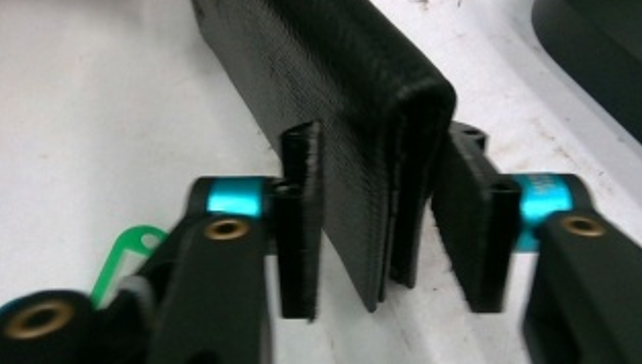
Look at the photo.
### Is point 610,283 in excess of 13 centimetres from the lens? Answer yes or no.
No.

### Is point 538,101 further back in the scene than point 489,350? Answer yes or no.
Yes.

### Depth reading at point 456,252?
Roughly 10 centimetres from the viewpoint.

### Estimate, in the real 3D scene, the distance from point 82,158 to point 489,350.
Close to 18 centimetres.

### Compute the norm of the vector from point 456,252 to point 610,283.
My estimate is 4 centimetres.

